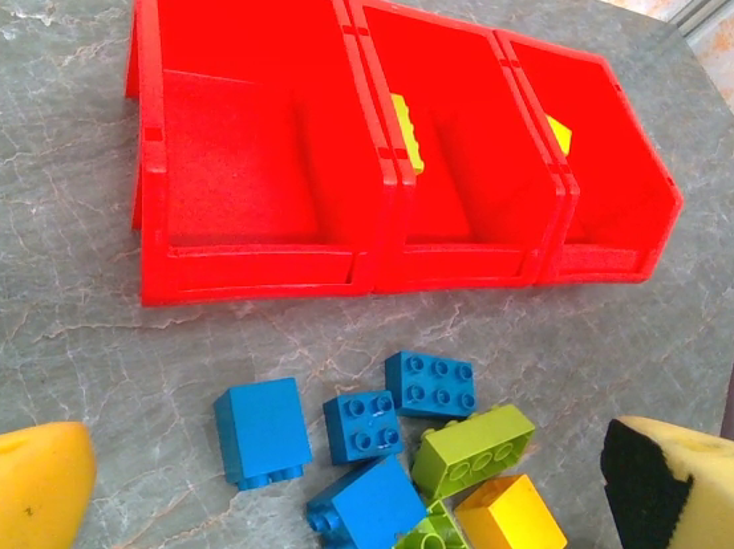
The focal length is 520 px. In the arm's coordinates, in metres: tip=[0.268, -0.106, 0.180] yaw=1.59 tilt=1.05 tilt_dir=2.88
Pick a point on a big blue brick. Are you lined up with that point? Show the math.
Big blue brick: at (262, 431)
Where the gripper would land if lowered straight down: (177, 512)
Error right in the picture ≈ 0.027 m
Error up in the picture ≈ 0.030 m
Picture right, in the arm's axes = (cos(yaw), sin(yaw)) = (cos(1.59), sin(1.59)) = (-0.019, 1.000)
Picture up, in the arm's axes = (-sin(yaw), cos(yaw)) = (-1.000, -0.019)
Move = error right × picture right + error up × picture up = 0.027 × (-0.019, 1.000) + 0.030 × (-1.000, -0.019) = (-0.031, 0.026) m
New position = tip + move = (0.268, -0.106) + (-0.031, 0.026) = (0.237, -0.080) m
Distance to move = √((-0.031)² + 0.026²) = 0.040 m
Lined up (within 0.02 m)? 0.040 ≥ 0.02, so no
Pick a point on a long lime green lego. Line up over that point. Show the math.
Long lime green lego: at (463, 454)
Where the gripper would land if lowered straight down: (177, 512)
Error right in the picture ≈ 0.129 m
Error up in the picture ≈ 0.028 m
Picture right, in the arm's axes = (cos(yaw), sin(yaw)) = (cos(1.59), sin(1.59)) = (-0.019, 1.000)
Picture up, in the arm's axes = (-sin(yaw), cos(yaw)) = (-1.000, -0.019)
Move = error right × picture right + error up × picture up = 0.129 × (-0.019, 1.000) + 0.028 × (-1.000, -0.019) = (-0.030, 0.128) m
New position = tip + move = (0.268, -0.106) + (-0.030, 0.128) = (0.238, 0.022) m
Distance to move = √((-0.030)² + 0.128²) = 0.131 m
Lined up already (within 0.02 m)? 0.131 ≥ 0.02, so no
